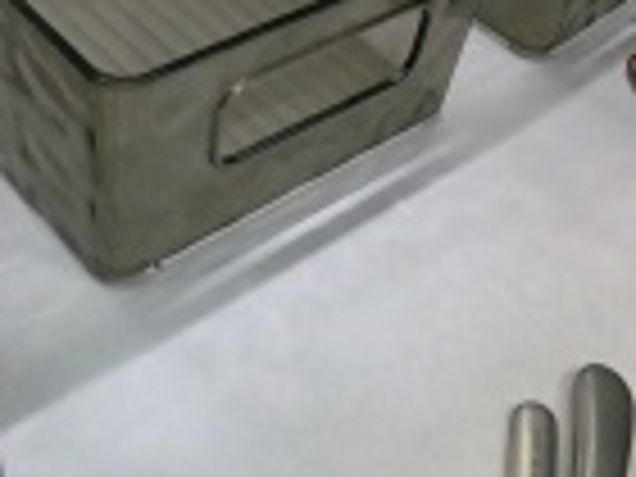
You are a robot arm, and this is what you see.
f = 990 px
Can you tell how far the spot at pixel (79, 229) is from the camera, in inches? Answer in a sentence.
In this image, the depth of the spot at pixel (79, 229) is roughly 11.1 inches.
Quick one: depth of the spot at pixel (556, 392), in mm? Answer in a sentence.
The spot at pixel (556, 392) sits 290 millimeters from the camera.
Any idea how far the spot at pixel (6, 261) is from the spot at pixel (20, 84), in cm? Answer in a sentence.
The actual distance between the spot at pixel (6, 261) and the spot at pixel (20, 84) is close to 5.3 centimeters.
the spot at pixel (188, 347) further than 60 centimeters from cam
No
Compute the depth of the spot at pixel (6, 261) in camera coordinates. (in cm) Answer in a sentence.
In camera coordinates, the spot at pixel (6, 261) has a depth of 28.8 centimeters.
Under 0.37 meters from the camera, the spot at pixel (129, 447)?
Yes
